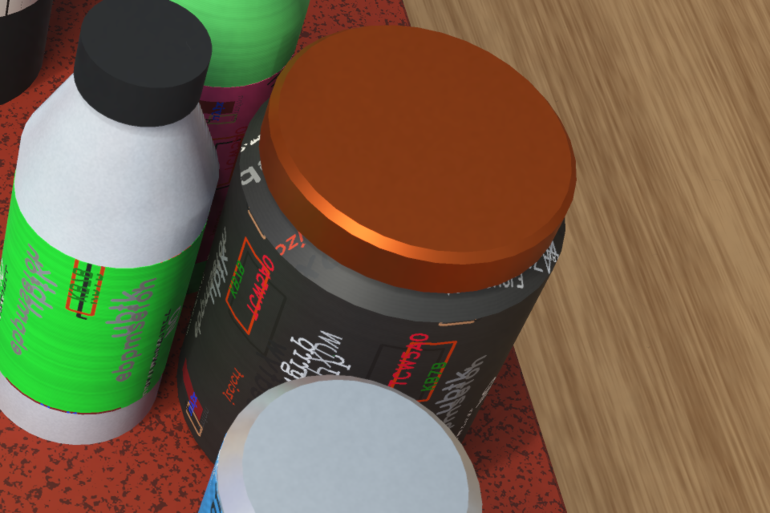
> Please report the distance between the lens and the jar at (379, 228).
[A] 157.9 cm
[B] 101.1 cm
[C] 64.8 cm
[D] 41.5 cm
[D]
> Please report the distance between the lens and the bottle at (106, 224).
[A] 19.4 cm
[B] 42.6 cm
[B]
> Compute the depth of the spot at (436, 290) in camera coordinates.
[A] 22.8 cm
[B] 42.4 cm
[B]
